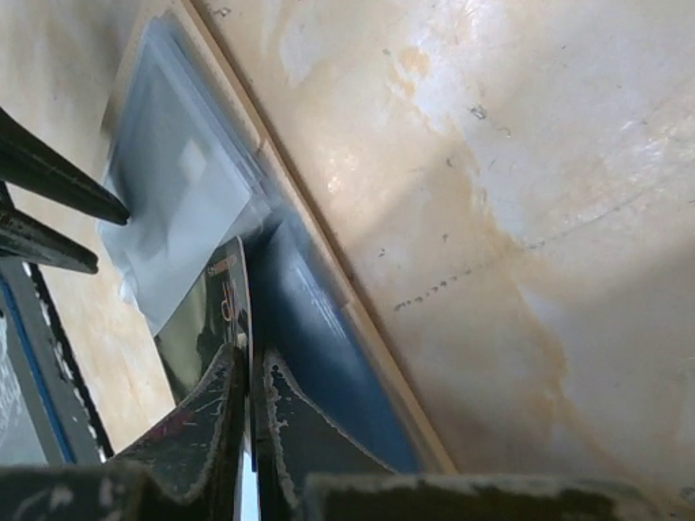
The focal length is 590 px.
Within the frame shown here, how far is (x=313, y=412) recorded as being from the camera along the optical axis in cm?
9.6

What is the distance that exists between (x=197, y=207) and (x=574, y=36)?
99 millimetres

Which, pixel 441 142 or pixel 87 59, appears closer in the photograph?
pixel 441 142

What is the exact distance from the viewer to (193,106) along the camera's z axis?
0.475ft

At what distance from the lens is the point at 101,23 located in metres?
0.192

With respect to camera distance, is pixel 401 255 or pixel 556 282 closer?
pixel 556 282

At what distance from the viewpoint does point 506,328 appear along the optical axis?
0.351 feet

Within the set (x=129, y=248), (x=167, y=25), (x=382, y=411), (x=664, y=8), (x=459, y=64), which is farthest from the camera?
(x=129, y=248)

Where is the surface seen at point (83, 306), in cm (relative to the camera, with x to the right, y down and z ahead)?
(-12.9, 2.3, 27.4)

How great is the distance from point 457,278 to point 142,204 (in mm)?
110

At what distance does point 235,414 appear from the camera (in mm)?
93

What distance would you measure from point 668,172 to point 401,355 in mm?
62

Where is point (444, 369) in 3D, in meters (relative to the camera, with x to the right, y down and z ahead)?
(0.019, 0.021, 0.119)

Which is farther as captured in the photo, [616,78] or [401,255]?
[401,255]

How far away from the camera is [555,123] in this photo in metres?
0.093

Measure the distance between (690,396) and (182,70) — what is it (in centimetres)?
12.6

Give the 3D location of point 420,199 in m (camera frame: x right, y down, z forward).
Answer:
(0.013, -0.011, 0.114)

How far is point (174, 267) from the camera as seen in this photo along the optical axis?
0.562 ft

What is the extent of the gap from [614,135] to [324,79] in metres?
0.059

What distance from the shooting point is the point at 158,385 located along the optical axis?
22.6 centimetres

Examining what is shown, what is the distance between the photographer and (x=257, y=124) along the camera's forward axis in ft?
0.455

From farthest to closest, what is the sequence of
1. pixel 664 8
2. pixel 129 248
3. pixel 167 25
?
pixel 129 248, pixel 167 25, pixel 664 8

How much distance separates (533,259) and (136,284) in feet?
0.463
